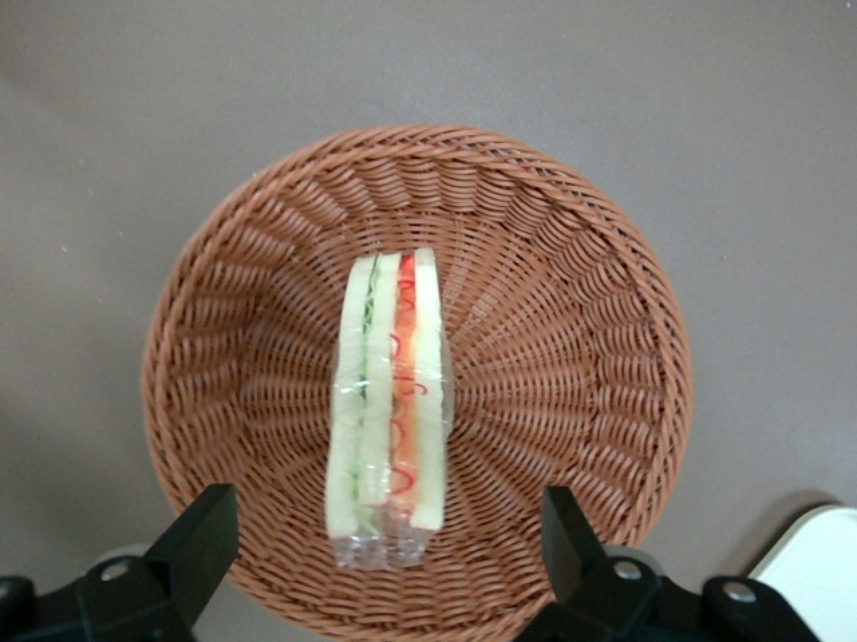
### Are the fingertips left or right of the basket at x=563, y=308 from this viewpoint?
Left.

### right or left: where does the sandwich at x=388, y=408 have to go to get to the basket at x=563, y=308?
Right.

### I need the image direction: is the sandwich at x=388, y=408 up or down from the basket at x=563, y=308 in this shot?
Down.

